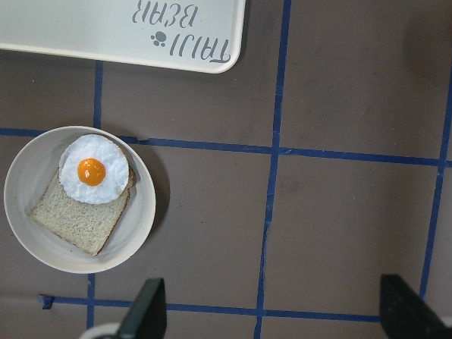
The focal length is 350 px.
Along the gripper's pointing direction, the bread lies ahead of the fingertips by 12.2 inches.
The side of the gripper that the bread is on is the left.
